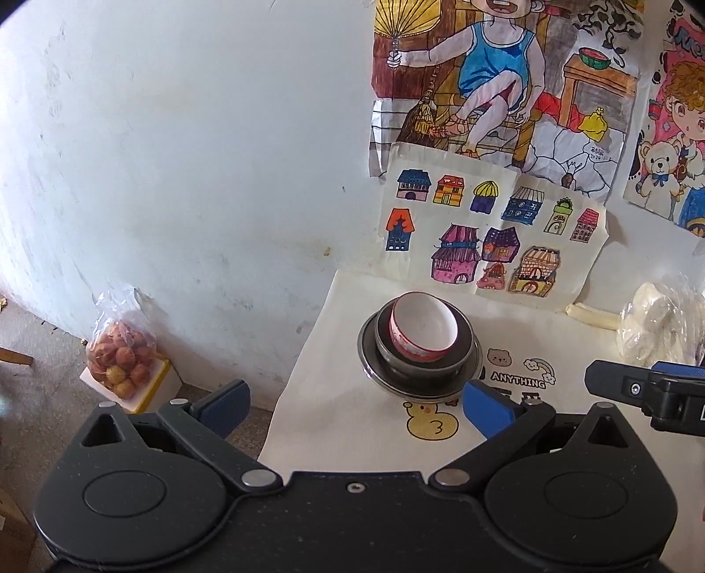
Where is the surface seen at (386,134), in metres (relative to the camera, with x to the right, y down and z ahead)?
(0.041, -0.230, 0.404)

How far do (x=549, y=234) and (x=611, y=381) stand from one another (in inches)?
15.20

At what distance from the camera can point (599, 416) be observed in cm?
7.5

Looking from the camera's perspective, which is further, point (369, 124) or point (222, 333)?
point (222, 333)

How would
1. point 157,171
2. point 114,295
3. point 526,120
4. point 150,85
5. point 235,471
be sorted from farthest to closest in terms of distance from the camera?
point 114,295
point 157,171
point 150,85
point 526,120
point 235,471

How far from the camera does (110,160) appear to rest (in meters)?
0.506

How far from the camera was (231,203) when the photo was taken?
534mm

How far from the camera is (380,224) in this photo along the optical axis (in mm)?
504

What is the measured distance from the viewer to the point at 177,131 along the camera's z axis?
1.483ft

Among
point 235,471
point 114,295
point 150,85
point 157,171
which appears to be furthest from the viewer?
point 114,295

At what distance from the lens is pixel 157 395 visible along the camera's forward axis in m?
0.908

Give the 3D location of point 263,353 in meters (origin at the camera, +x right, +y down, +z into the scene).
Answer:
(-0.234, 0.124, 0.804)

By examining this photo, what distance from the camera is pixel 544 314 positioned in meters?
0.511

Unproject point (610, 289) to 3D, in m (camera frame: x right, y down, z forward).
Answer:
(0.461, -0.026, 0.469)

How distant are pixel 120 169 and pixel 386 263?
585 mm

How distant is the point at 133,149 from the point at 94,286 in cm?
59.0

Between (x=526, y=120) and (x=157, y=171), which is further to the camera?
(x=157, y=171)

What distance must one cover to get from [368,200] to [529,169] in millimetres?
247

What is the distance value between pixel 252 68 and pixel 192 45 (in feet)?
0.405

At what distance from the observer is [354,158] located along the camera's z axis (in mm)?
442

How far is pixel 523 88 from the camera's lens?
31.7 cm

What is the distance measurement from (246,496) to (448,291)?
523 millimetres

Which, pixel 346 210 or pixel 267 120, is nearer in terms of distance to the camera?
pixel 267 120
